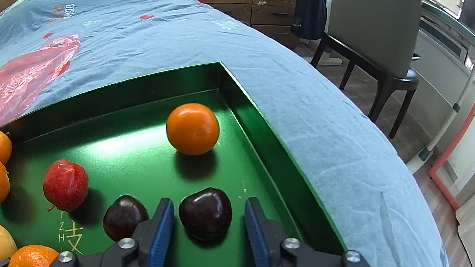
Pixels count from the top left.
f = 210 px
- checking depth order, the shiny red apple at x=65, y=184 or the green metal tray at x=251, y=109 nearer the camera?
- The shiny red apple is nearer the lens.
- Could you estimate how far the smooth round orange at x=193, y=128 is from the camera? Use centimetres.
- It's 13.5cm away.
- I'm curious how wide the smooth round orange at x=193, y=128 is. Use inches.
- Roughly 1.4in.
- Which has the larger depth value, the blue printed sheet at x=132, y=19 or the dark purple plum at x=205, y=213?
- The blue printed sheet, by depth.
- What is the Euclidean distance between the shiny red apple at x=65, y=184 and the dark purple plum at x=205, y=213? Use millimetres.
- About 90mm apart.
